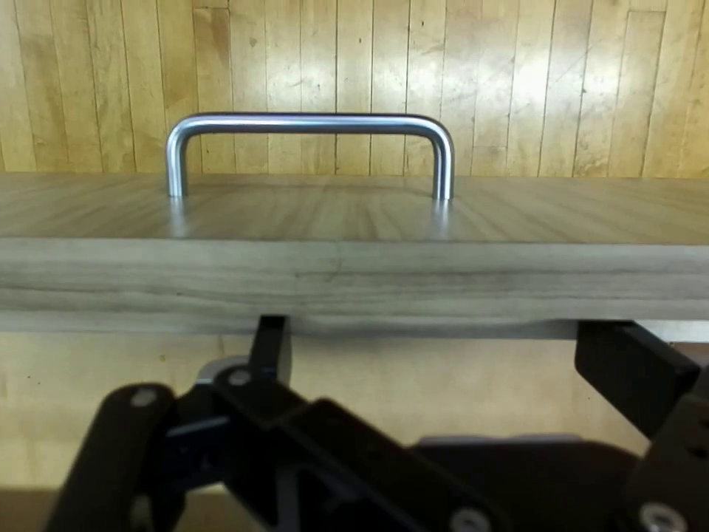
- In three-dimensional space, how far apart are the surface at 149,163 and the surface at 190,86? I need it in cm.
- Approximately 15 centimeters.
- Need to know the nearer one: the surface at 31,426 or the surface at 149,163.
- Should be the surface at 31,426.
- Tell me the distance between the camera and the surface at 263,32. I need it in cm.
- Around 87 centimeters.
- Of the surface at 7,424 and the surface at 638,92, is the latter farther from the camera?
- yes
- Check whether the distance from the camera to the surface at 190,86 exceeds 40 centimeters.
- yes
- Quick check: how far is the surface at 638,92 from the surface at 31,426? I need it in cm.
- ~97 centimeters
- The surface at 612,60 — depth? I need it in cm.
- Close to 89 centimeters.
